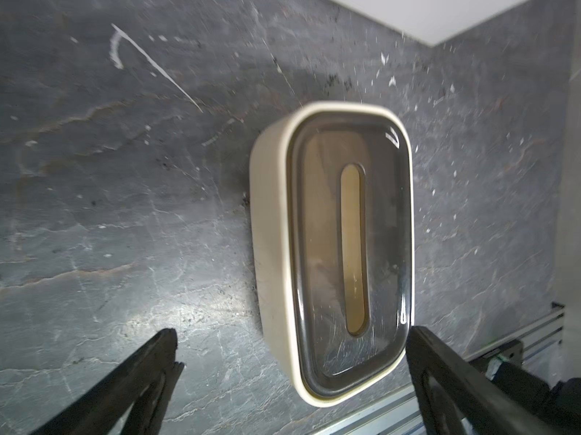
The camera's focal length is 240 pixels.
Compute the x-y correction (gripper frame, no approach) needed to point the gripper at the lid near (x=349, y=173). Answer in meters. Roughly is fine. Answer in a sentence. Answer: In the end effector's frame, pointing the fingers straight at the lid near (x=349, y=173) calls for a shift of 0.04m right and 0.03m up.
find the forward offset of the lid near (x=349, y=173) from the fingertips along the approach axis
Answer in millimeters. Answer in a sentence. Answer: In the gripper's forward direction, the gap from the tips to the lid near (x=349, y=173) measures 105mm.
